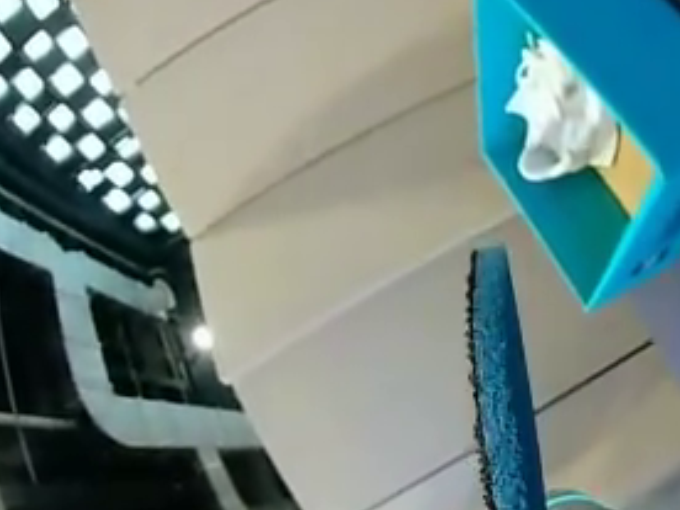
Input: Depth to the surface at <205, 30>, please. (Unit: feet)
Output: 7.2 ft.
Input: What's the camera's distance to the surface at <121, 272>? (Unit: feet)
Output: 19.4 ft.
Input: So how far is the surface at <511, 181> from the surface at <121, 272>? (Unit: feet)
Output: 19.5 ft.
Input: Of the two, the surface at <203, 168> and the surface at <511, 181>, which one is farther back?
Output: The surface at <203, 168>.
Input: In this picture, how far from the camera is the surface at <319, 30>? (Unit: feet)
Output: 7.3 ft.
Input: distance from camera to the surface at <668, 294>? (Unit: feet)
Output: 2.1 ft.
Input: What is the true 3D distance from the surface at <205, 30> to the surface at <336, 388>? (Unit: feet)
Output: 5.5 ft.
